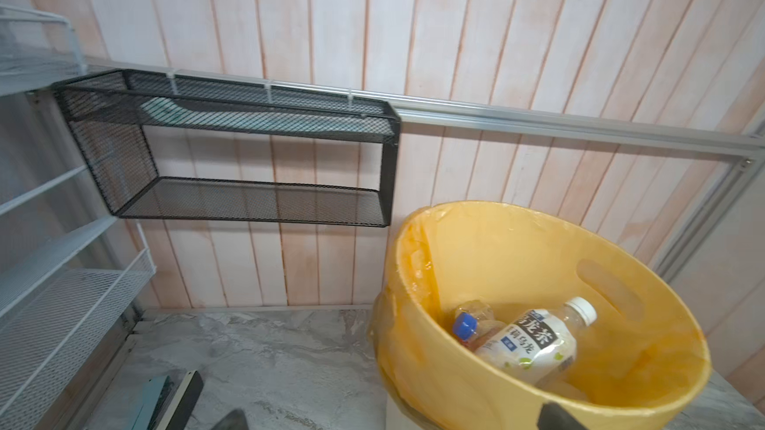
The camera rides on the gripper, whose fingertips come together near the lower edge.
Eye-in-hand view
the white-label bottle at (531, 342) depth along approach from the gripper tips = 164 millimeters
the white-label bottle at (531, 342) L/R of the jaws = right
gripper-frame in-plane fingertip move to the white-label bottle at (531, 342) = 141 millimeters to the right, 118 millimeters down
